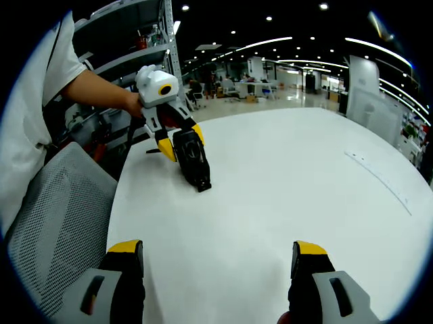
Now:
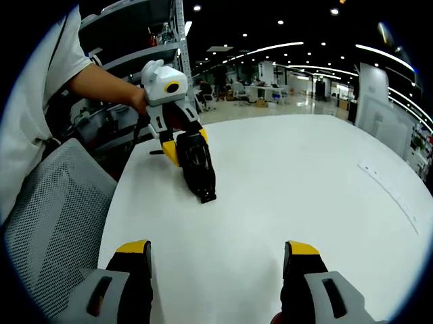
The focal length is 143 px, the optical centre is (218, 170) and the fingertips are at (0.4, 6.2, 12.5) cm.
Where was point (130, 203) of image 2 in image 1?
[130, 202]
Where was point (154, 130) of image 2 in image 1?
[150, 130]
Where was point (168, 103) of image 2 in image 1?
[162, 104]
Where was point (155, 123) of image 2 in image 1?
[151, 123]
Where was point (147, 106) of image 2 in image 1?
[142, 109]
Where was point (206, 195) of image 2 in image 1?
[202, 184]
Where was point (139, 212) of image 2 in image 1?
[138, 210]
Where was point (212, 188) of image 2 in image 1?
[207, 178]
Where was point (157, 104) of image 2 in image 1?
[151, 106]
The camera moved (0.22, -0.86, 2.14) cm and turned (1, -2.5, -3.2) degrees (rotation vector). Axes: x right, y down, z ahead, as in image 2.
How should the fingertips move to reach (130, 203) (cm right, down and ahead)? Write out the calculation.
In image 1: (130, 202)
Lens distortion: too large to triangulate
Depth by eye ≈ 22.8 cm
Right of the camera ≈ -16.5 cm
Down from the camera ≈ 6.1 cm
Offset = (right, down, depth) - fingertips = (-16.5, 6.1, 22.8) - (0.4, 6.2, 12.5) = (-16.9, -0.1, 10.3) cm
Between the fingers? no
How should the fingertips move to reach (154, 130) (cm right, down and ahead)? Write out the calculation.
In image 1: (150, 130)
Lens distortion: too large to triangulate
Depth by eye ≈ 24.5 cm
Right of the camera ≈ -12.2 cm
Down from the camera ≈ -7.7 cm
Offset = (right, down, depth) - fingertips = (-12.2, -7.7, 24.5) - (0.4, 6.2, 12.5) = (-12.6, -13.9, 12.0) cm
Between the fingers? no
